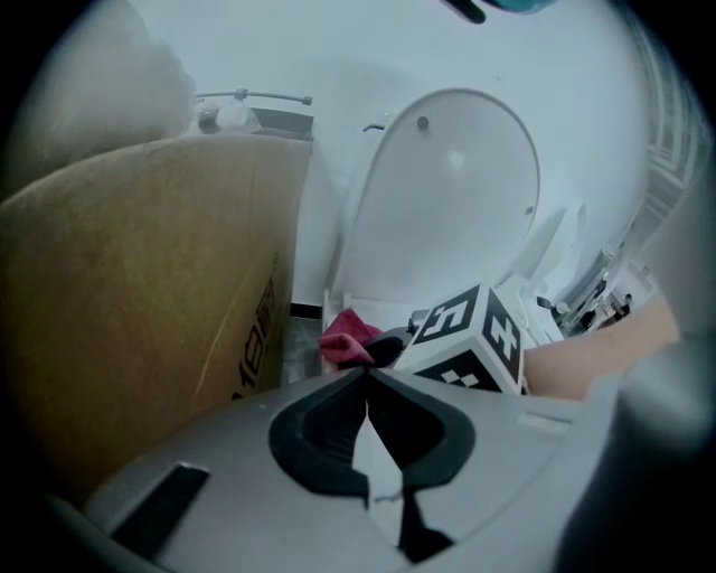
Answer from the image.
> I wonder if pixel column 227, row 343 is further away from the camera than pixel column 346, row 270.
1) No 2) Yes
1
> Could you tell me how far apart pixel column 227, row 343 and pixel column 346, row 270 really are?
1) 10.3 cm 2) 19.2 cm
2
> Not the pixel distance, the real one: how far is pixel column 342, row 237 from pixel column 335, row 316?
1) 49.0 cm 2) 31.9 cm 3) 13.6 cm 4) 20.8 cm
3
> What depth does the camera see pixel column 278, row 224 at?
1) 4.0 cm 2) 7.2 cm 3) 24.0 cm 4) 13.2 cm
3
